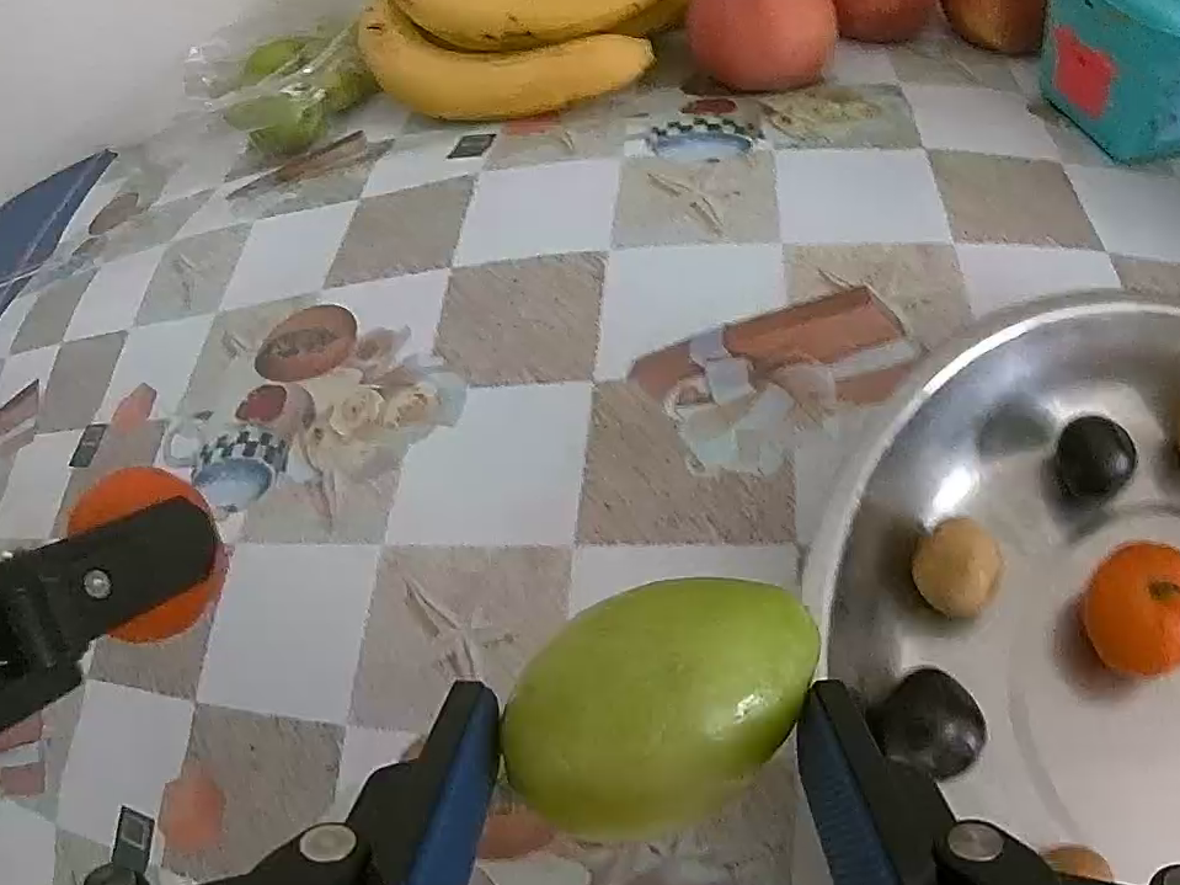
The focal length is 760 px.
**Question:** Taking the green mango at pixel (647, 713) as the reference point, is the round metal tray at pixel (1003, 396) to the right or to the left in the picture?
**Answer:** Right.

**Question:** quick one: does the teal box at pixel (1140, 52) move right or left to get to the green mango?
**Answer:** Left.

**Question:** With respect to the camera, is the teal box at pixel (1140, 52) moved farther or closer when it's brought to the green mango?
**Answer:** Closer.

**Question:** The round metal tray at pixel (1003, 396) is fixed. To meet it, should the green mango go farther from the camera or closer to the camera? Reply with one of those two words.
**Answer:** Farther.

